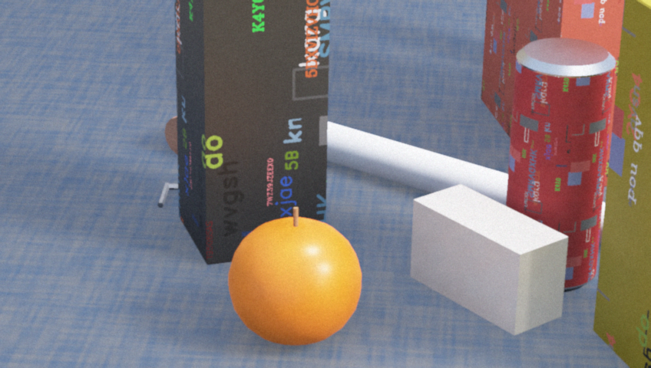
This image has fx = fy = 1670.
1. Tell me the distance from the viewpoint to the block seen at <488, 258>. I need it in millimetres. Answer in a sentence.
That's 886 millimetres.
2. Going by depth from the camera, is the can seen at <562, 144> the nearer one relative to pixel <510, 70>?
Yes.
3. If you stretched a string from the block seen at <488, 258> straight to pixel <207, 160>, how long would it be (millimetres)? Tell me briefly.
About 165 millimetres.
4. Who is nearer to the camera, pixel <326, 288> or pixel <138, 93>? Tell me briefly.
Going with pixel <326, 288>.
